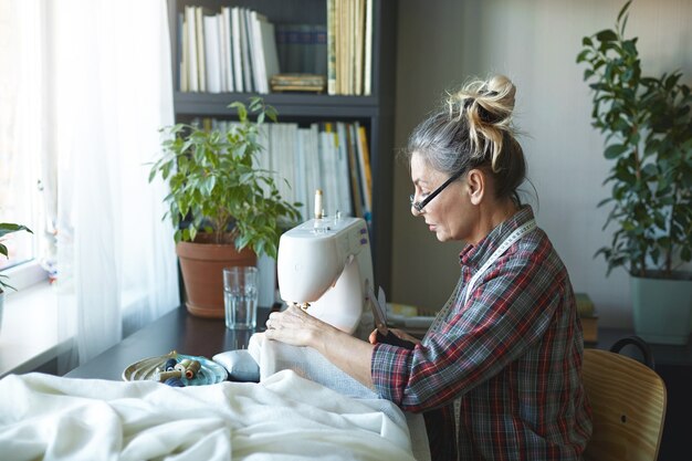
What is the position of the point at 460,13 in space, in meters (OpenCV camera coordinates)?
(0.39, -0.74, 3.09)

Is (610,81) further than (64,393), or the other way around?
(610,81)

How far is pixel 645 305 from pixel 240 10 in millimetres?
1574

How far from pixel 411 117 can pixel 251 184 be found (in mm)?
704

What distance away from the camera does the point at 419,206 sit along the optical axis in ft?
5.96

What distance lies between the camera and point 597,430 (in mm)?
1881

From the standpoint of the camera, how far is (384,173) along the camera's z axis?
289 centimetres

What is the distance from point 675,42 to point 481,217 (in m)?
1.56

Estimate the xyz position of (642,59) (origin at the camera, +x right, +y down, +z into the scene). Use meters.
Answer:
(0.99, -0.57, 3.01)

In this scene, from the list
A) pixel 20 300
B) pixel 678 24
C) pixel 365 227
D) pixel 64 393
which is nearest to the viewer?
pixel 64 393

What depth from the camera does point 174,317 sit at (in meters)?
2.54

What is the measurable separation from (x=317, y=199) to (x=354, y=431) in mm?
740

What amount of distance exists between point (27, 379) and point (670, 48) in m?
2.38

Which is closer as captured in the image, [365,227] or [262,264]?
[365,227]

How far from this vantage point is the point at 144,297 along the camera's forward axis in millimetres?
2727

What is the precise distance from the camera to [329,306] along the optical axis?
6.59 ft

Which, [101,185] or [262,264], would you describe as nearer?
[101,185]

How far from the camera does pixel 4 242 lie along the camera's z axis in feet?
8.13

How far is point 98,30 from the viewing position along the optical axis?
2.35m

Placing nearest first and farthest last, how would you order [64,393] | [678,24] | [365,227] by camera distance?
[64,393] → [365,227] → [678,24]

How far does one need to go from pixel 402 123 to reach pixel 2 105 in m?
1.37

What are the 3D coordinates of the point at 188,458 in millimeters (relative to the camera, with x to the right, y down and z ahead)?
(-212, 306, 1208)

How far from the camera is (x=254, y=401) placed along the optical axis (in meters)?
1.43
